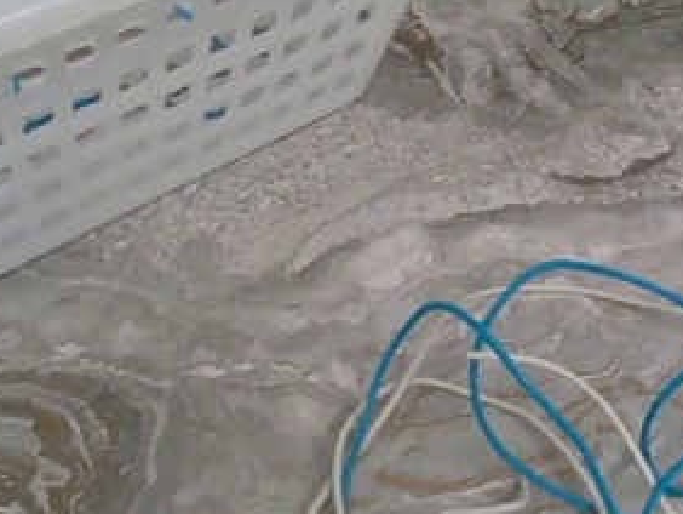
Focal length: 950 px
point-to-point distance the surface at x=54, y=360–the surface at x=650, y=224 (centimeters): 15.9
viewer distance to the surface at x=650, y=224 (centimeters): 25.7
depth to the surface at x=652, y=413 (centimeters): 21.0
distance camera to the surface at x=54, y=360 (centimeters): 23.2
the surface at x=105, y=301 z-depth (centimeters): 24.2
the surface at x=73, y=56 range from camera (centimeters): 18.9
